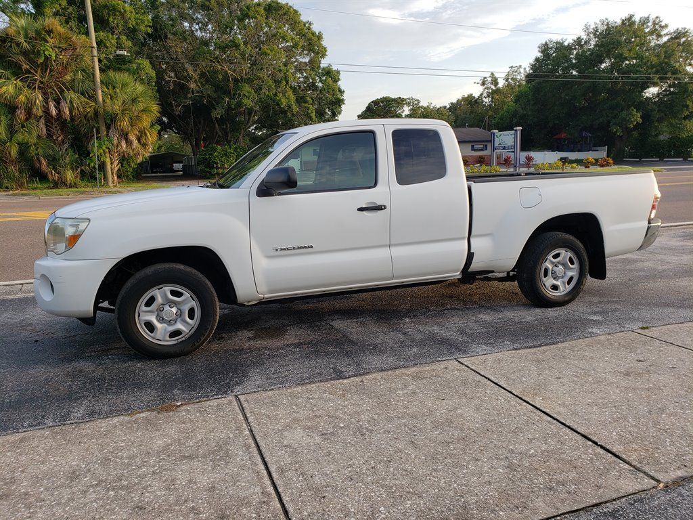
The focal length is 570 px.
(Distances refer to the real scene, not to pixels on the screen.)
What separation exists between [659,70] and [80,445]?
196 ft

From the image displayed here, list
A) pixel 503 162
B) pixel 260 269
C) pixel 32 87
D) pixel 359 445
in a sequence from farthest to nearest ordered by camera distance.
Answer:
pixel 503 162, pixel 32 87, pixel 260 269, pixel 359 445

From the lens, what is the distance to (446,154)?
5.29m

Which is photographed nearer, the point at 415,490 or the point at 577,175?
the point at 415,490

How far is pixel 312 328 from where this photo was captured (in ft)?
17.8

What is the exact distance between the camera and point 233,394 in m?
3.92

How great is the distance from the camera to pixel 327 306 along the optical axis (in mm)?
6148

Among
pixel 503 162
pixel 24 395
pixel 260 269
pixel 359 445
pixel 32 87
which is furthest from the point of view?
pixel 503 162

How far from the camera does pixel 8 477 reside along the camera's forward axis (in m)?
2.96

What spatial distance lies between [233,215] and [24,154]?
24.0 meters

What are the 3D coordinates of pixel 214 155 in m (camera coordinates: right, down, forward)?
(-7.61, -6.05, 33.09)

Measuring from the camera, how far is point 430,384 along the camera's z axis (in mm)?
4000

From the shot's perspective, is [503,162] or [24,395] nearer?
[24,395]

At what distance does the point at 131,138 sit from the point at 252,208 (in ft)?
76.4

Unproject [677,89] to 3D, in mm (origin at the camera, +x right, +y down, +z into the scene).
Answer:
(30025, -15488, 51875)

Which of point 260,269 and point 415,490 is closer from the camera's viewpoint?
point 415,490

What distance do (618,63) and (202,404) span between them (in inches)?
2350

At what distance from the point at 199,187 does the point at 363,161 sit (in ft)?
4.83

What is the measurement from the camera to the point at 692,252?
8.82m

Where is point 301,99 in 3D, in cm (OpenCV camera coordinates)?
(-291, -1036, 3703)

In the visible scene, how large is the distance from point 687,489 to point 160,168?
178ft

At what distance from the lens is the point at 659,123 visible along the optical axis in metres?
54.3

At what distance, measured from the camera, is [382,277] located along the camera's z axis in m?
5.08
